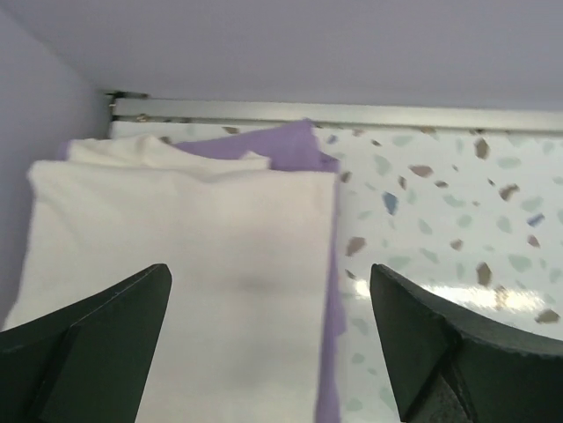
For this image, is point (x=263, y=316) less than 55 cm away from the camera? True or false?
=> True.
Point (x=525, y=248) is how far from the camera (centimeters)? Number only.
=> 30.5
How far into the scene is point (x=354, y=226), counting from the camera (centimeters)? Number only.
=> 32.4
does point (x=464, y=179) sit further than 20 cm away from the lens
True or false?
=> True.
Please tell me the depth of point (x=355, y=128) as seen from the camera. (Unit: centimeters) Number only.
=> 34.9
